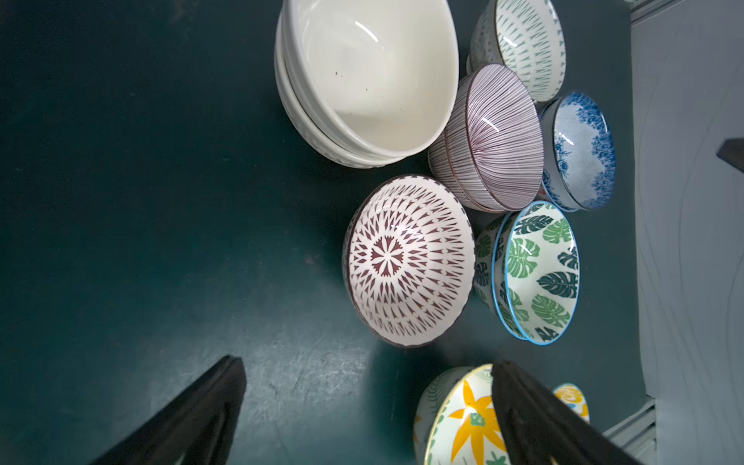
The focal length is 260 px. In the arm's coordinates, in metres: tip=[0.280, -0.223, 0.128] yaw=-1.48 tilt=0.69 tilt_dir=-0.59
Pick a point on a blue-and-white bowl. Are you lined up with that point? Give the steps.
Blue-and-white bowl: pixel (577, 138)
Spot straight below the gripper: (298, 305)
Error right in the image ≈ 0.294 m
Error up in the image ≈ 0.151 m
Image right, in the arm's axes = (cos(yaw), sin(yaw)) = (cos(-1.48), sin(-1.48)) = (0.091, -0.996)
Image up, in the arm's axes = (-sin(yaw), cos(yaw)) = (0.996, 0.091)
Move = error right · image right + error up · image up = 0.294 · (0.091, -0.996) + 0.151 · (0.996, 0.091) = (0.177, -0.279) m
Target = tip + move = (0.280, -0.223) + (0.177, -0.279) = (0.457, -0.502) m
Length of the move = √(0.177² + (-0.279)²) = 0.330 m
Lined up (within 0.02 m)? 0.330 ≥ 0.02, so no
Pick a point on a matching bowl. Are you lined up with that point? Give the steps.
Matching bowl: pixel (517, 34)
Spot straight below the gripper: (298, 305)
Error right in the image ≈ 0.216 m
Error up in the image ≈ 0.246 m
Image right, in the arm's axes = (cos(yaw), sin(yaw)) = (cos(-1.48), sin(-1.48)) = (0.091, -0.996)
Image up, in the arm's axes = (-sin(yaw), cos(yaw)) = (0.996, 0.091)
Move = error right · image right + error up · image up = 0.216 · (0.091, -0.996) + 0.246 · (0.996, 0.091) = (0.265, -0.193) m
Target = tip + move = (0.280, -0.223) + (0.265, -0.193) = (0.545, -0.416) m
Length of the move = √(0.265² + (-0.193)²) = 0.328 m
Lined up (within 0.02 m)? 0.328 ≥ 0.02, so no
